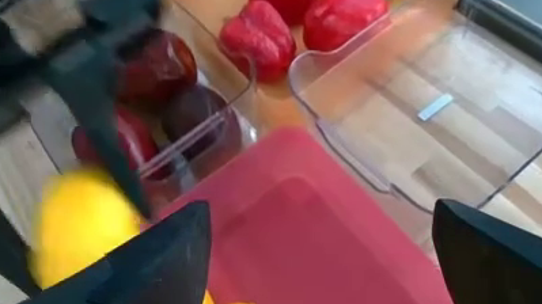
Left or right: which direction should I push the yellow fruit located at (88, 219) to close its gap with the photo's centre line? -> Right
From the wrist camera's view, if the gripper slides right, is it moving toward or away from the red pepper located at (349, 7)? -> Toward
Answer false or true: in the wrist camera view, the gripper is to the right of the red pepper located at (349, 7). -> False
